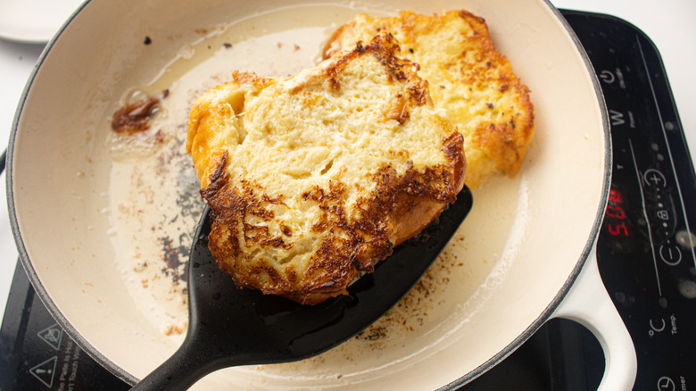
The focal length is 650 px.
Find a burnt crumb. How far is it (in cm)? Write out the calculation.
Location: (135, 116)
Edges: (111, 128), (159, 103)
Size in pixels = √((159 - 111)² + (128 - 103)²) = 54 px
True size ≈ 2.8 cm
Distance from the camera = focal length × true size / size in pixels = 650 × 2.8 / 54 = 33.7 cm
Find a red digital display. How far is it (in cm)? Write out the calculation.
Location: (616, 215)
Edges: (613, 189), (618, 236)
Size in pixels = √((618 - 613)² + (236 - 189)²) = 47 px
True size ≈ 2.3 cm
Distance from the camera = focal length × true size / size in pixels = 650 × 2.3 / 47 = 31.8 cm
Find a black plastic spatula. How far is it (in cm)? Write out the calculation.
Location: (282, 318)
Edges: (135, 387), (469, 208)
Size in pixels = √((469 - 135)² + (387 - 208)²) = 379 px
True size ≈ 16.3 cm
Distance from the camera = focal length × true size / size in pixels = 650 × 16.3 / 379 = 28.0 cm
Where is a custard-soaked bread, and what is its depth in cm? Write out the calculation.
Location: (323, 170)
Edges: (211, 232), (435, 112)
Size in pixels = √((435 - 211)² + (232 - 112)²) = 254 px
True size ≈ 10.5 cm
Distance from the camera = focal length × true size / size in pixels = 650 × 10.5 / 254 = 26.9 cm
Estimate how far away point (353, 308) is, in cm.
28.6
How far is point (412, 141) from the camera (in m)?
0.272
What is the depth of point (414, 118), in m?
0.276
